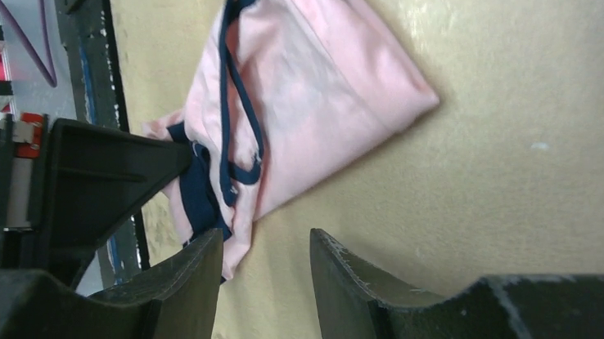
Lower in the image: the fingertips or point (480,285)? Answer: point (480,285)
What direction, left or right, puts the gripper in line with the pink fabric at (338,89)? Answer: right
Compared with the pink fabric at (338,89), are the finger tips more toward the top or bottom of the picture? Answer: bottom
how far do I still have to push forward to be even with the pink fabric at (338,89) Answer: 28 millimeters
